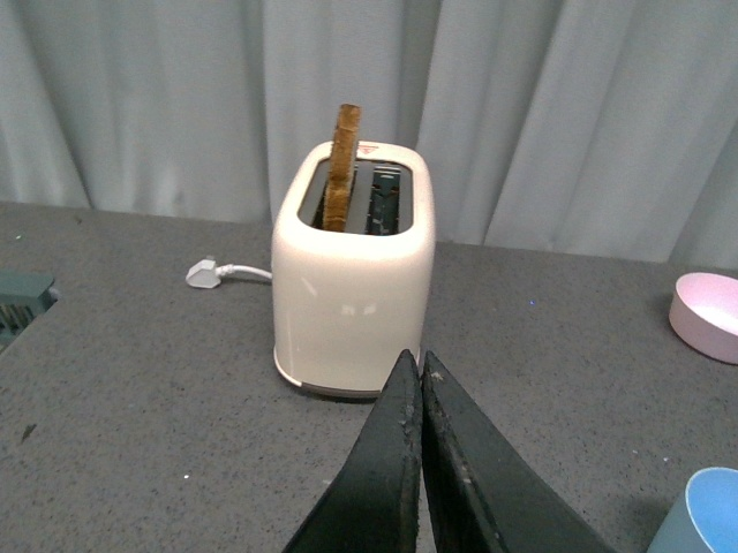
> Quick one: the spot at pixel (32, 50) or the spot at pixel (400, 251), which is farther out from the camera?
The spot at pixel (32, 50) sits farther back.
> Relative to the camera, is the spot at pixel (316, 491) farther off than the spot at pixel (255, 304)? Answer yes or no.
No.
> Depth check: is the spot at pixel (157, 251) in front of the spot at pixel (680, 452) from the camera's point of view? Answer yes or no.
No.
> What's the distance from my viewpoint to the spot at pixel (78, 418)?
37.9 cm, roughly.
> distance the spot at pixel (255, 304) and the spot at pixel (680, 452)
Around 43.0 cm.
